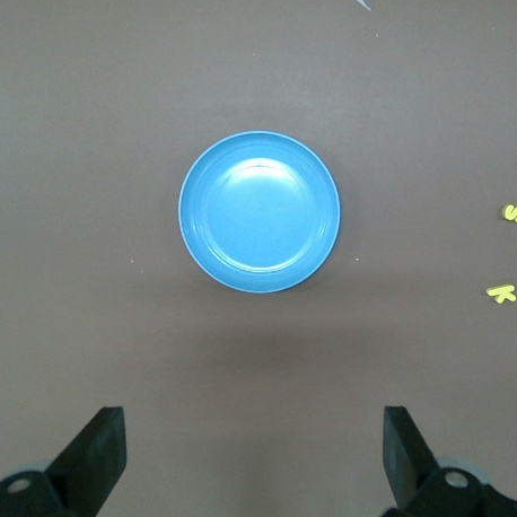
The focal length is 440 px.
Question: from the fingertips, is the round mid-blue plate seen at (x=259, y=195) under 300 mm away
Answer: Nope.

